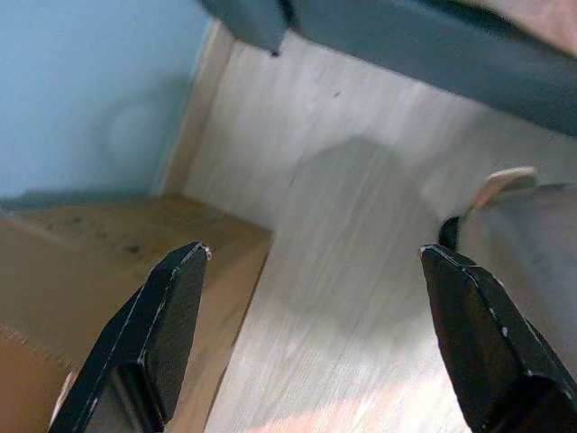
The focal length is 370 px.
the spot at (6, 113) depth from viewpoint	32 centimetres.
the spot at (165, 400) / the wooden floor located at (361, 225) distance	54 centimetres.
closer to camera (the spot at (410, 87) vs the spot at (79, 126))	The spot at (79, 126).
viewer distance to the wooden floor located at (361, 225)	60 centimetres.
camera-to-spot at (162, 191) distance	59 centimetres.
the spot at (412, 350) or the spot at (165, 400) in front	The spot at (165, 400).
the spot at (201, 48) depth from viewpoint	55 centimetres.
